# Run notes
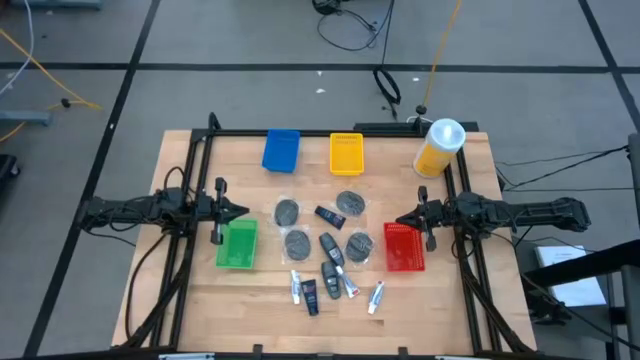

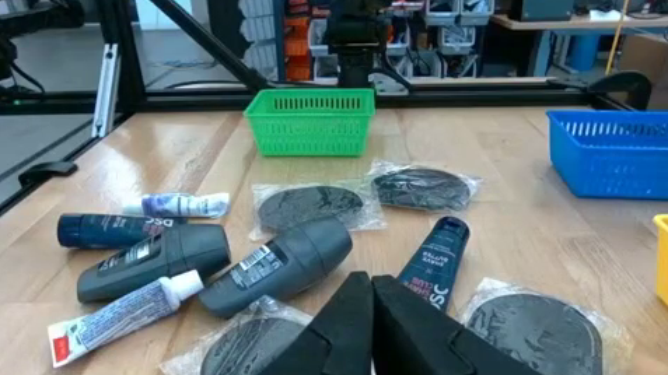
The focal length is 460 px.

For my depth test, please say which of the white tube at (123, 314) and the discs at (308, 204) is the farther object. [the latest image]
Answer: The discs.
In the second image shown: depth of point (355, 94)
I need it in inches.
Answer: Around 24.0 inches.
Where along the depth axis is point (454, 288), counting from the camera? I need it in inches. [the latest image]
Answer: Around 12.9 inches.
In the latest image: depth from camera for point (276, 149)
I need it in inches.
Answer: Around 21.9 inches.
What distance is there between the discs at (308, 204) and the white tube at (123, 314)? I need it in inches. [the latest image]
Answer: Around 7.6 inches.
